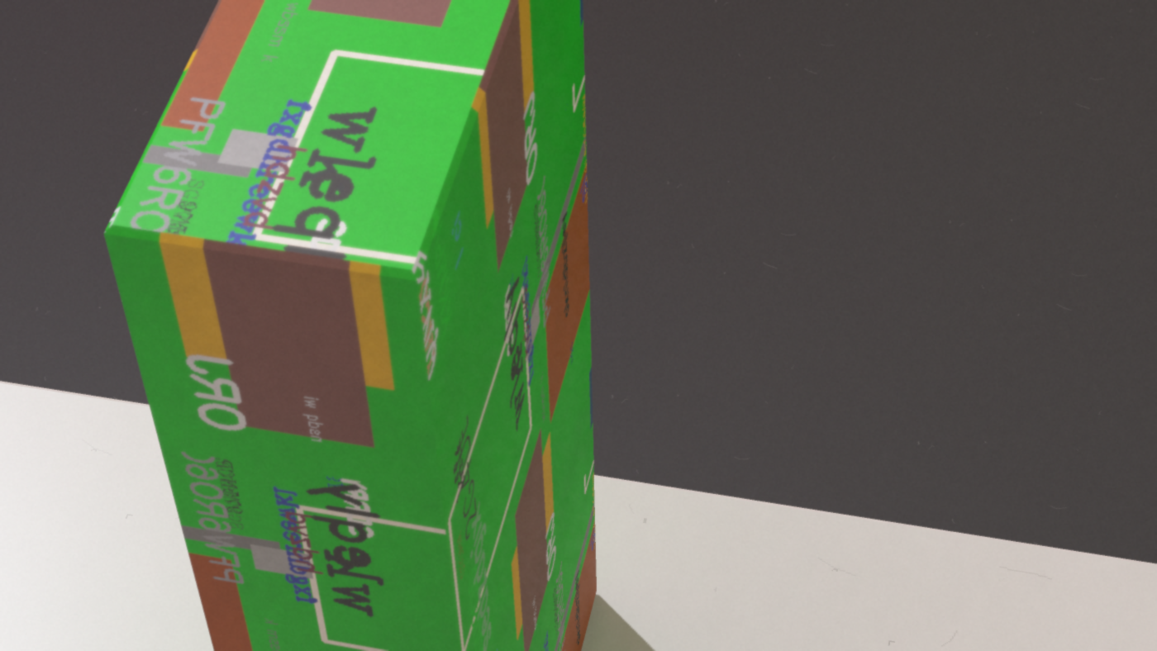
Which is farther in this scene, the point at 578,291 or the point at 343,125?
the point at 578,291

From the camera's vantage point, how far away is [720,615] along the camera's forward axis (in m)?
0.429

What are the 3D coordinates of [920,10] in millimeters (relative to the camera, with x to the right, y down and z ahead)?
(243, -224, 1580)

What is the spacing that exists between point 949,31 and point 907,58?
42mm

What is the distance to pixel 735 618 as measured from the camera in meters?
0.429

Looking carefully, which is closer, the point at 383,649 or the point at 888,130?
the point at 383,649

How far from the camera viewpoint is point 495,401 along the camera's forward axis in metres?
0.300

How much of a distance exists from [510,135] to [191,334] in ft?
0.163

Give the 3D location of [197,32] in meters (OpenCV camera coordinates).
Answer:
(-0.271, -0.208, 1.579)

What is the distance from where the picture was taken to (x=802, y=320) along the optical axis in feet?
4.561

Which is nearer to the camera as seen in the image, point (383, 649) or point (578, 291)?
point (383, 649)

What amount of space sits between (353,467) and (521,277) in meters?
0.044

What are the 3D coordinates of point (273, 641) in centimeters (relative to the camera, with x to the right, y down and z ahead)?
(-4.3, 4.4, 31.0)

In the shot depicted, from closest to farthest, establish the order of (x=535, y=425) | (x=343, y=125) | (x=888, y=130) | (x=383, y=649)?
(x=343, y=125) → (x=383, y=649) → (x=535, y=425) → (x=888, y=130)

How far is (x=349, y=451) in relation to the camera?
0.272 meters

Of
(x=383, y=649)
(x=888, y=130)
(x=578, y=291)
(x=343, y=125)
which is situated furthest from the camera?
(x=888, y=130)

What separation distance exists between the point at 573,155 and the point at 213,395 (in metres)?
0.084

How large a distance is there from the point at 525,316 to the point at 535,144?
26mm

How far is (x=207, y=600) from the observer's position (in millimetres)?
305

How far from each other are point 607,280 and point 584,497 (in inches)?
40.16

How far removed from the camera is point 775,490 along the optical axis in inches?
51.33

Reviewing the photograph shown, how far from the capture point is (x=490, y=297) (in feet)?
0.938

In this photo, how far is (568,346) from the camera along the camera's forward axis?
1.160 ft
